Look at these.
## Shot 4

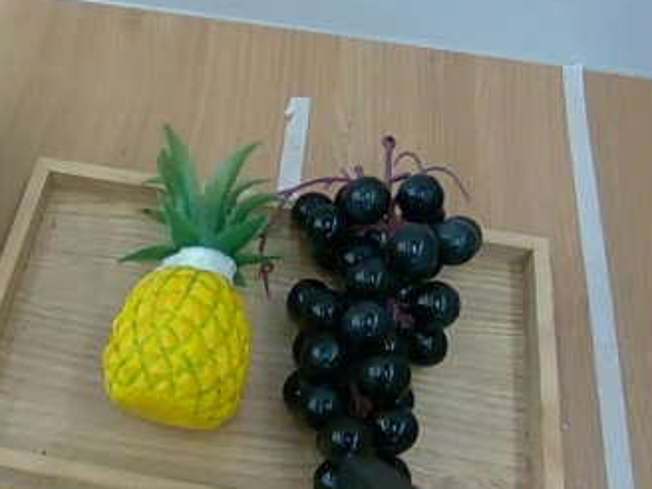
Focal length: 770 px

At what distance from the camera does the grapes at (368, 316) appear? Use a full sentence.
From where the picture was taken, the grapes at (368, 316) are about 32.0 centimeters away.
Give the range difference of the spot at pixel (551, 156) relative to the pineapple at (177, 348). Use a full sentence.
The front-to-back separation from the pineapple at (177, 348) back to the spot at pixel (551, 156) is 17.3 centimeters.
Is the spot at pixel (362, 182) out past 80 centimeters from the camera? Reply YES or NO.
NO
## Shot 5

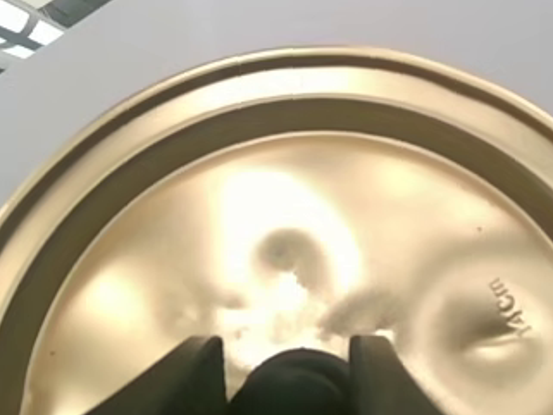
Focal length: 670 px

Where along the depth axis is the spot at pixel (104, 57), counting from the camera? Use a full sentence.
Looking through the camera, the spot at pixel (104, 57) is about 36.6 centimeters away.
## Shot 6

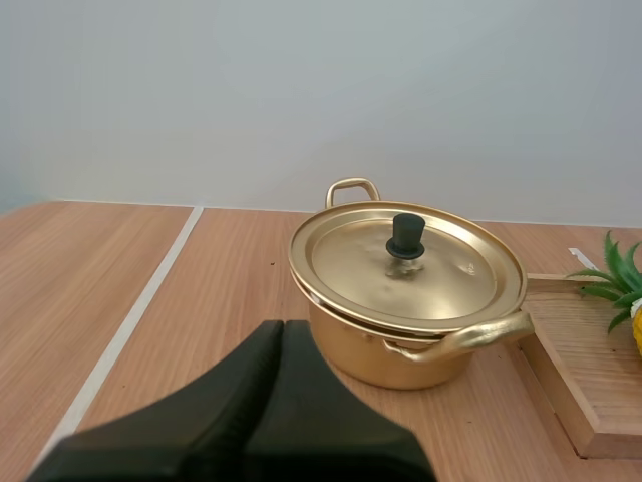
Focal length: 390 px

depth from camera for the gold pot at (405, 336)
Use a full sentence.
From the lens, the gold pot at (405, 336) is about 22.1 centimeters away.
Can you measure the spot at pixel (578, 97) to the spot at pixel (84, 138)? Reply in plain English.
Straight-line distance, the spot at pixel (578, 97) to the spot at pixel (84, 138): 56.3 centimeters.
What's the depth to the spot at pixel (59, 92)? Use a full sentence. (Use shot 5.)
The range from the camera to the spot at pixel (59, 92) is 36.6 centimeters.
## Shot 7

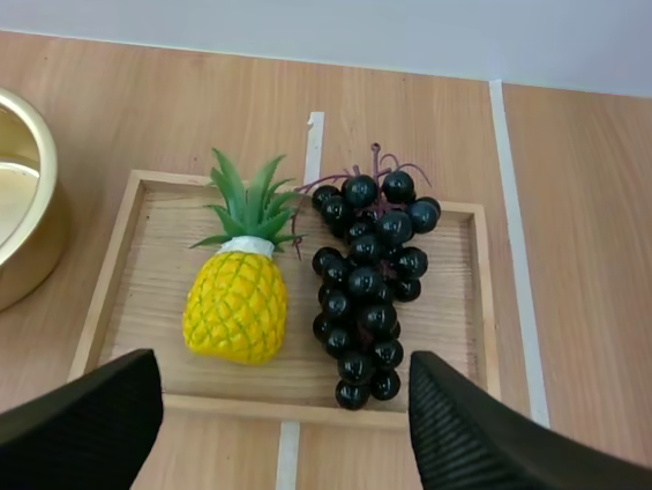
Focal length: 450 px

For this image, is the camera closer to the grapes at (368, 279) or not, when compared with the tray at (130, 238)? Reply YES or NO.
YES
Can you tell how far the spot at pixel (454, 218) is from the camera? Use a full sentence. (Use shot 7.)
The distance from the camera to the spot at pixel (454, 218) is 33.9 centimeters.
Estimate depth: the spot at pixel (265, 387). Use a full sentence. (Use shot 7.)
The spot at pixel (265, 387) sits 28.5 centimeters from the camera.
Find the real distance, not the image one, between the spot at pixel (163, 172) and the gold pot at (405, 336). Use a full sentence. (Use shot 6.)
The direct distance between the spot at pixel (163, 172) and the gold pot at (405, 336) works out to 37.9 centimeters.
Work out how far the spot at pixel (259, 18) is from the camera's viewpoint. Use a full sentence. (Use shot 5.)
Measured from the camera, the spot at pixel (259, 18) is 35.9 centimeters away.
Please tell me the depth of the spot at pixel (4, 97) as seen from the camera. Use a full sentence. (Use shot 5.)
The spot at pixel (4, 97) has a depth from the camera of 37.1 centimeters.
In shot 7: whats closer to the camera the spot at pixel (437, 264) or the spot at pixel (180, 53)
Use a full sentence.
Out of the spot at pixel (437, 264) and the spot at pixel (180, 53), closest to the camera is the spot at pixel (437, 264).
